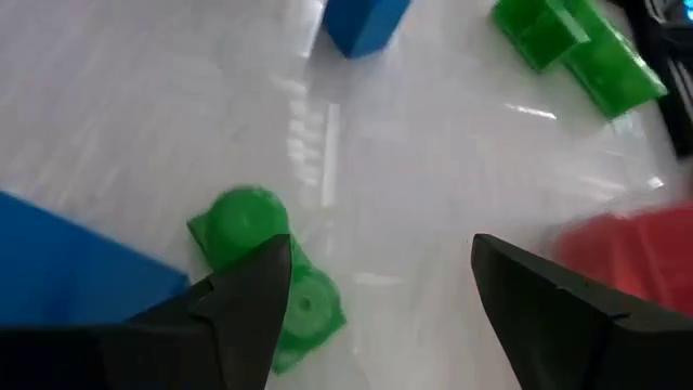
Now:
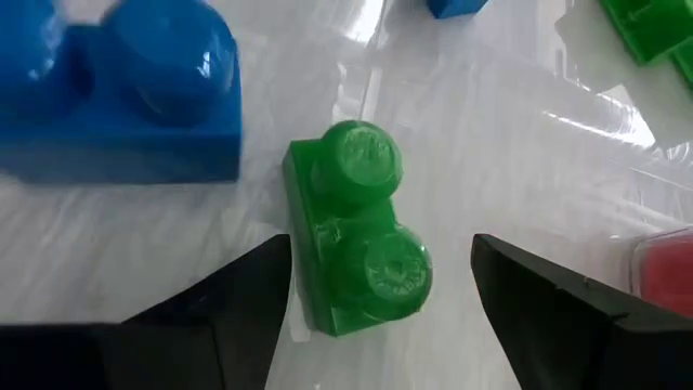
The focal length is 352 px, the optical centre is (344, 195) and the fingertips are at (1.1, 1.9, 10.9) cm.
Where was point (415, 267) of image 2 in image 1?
[324, 300]
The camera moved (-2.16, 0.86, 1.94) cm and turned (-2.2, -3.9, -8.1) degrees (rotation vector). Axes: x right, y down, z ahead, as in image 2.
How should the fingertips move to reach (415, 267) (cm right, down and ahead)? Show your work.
In image 1: (324, 300)
Lens distortion: small
With the camera's turn undone = (324, 300) rotated by (2.2, 3.9, 8.1) degrees = (335, 283)
Parallax in x = 335 - 415 = -80 px
Pixels from centre = 335 - 344 = -9 px
Depth = (focal length * move right - pixels from centre * move ahead) / parallax = (352 * (-2.16) - (-9) * 1.94) / (-80) = (-760.32 - (-17.46)) / (-80) = -742.86 / (-80) = 9.3 cm
Right of the camera = (x - centre x) * depth / focal length = (415 - 344) * 9.3 / 352 = 1.9 cm
Down from the camera = (y - centre y) * depth / focal length = (267 - 195) * 9.3 / 352 = 1.9 cm
From the fingertips = (right, down, depth) - fingertips = (1.9, 1.9, 9.3) - (1.1, 1.9, 10.9) = (0.8, 0.0, -1.6) cm
Would closing now pinch that exact spot? yes
